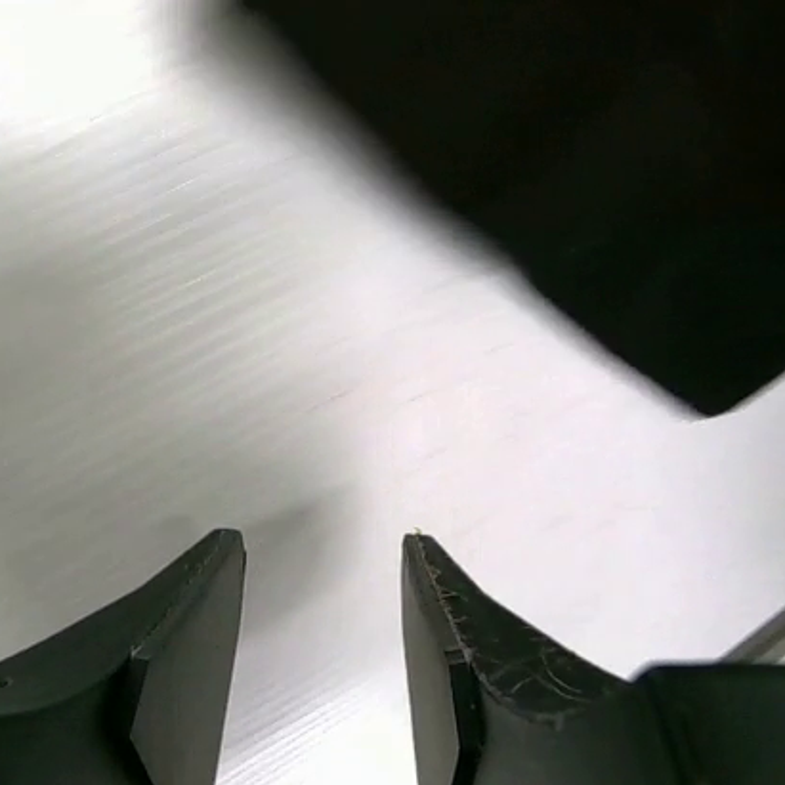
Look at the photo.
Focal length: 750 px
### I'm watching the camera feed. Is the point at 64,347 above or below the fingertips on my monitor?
Above.

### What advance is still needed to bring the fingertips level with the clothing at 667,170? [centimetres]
Roughly 8.9 centimetres.

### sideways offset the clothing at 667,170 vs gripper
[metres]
Right 0.083 metres.

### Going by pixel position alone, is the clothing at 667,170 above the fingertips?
Yes.

